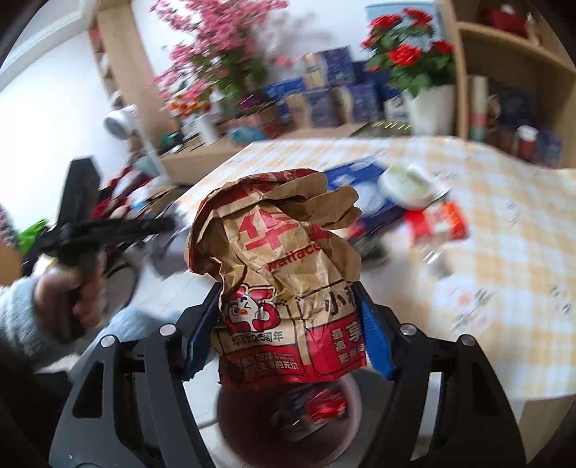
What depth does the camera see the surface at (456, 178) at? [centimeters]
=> Looks like 34.8 centimeters.
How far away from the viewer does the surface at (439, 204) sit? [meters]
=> Its depth is about 0.274 meters.
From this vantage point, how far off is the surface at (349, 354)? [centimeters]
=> It's 9.0 centimeters away.
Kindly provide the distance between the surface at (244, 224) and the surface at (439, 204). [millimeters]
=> Approximately 296 millimeters.
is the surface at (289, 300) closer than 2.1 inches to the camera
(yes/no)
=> No.
